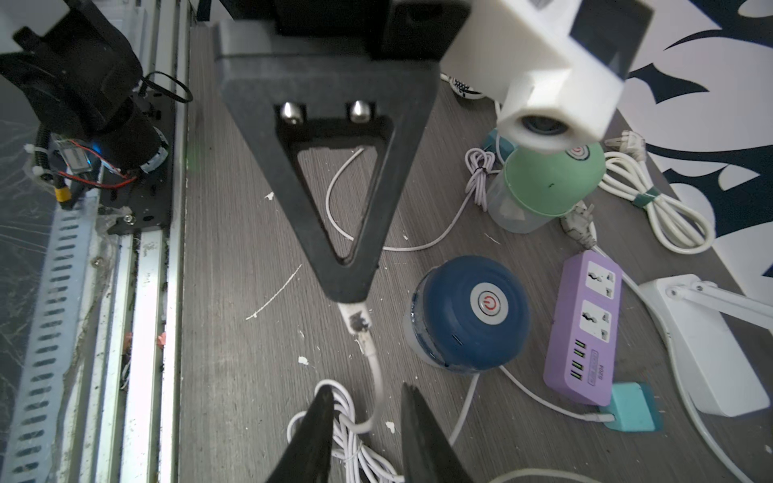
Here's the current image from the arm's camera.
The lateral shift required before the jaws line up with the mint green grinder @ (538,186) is 17.1 centimeters right.
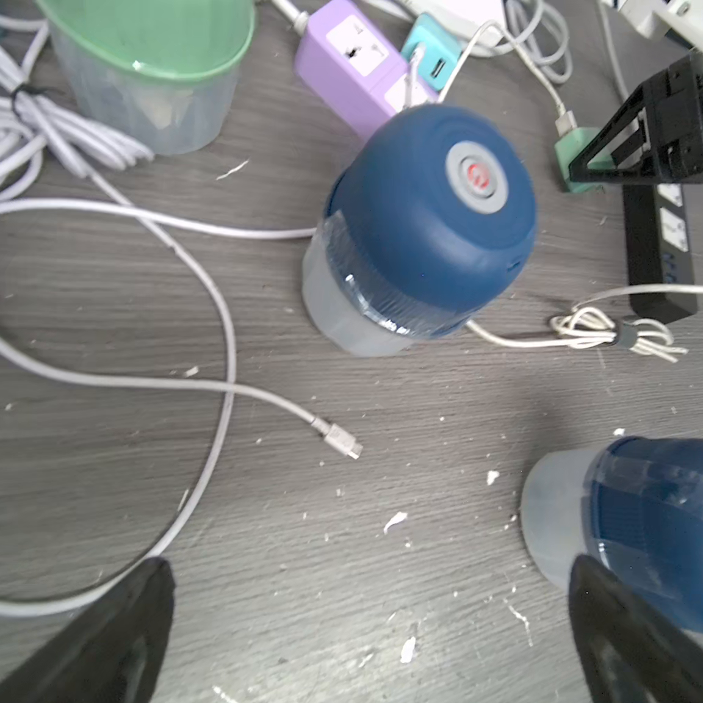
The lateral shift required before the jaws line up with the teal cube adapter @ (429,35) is 5.0 centimeters right.
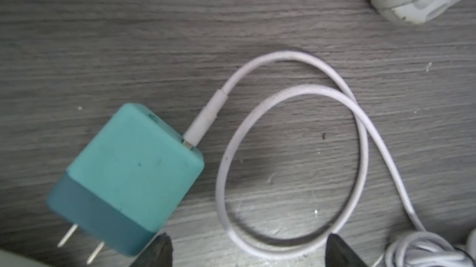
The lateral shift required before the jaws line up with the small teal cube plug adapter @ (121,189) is 4.2 centimeters left.
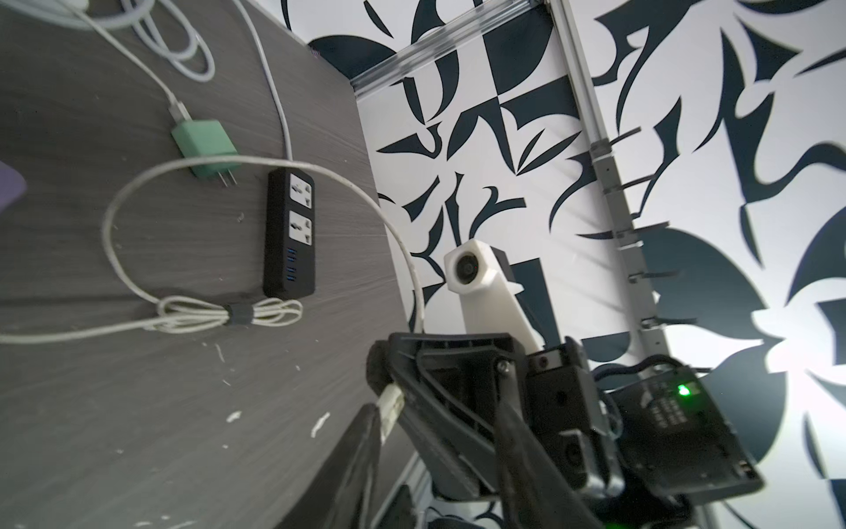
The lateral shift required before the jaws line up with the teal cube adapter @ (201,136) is 22.3 centimeters left.
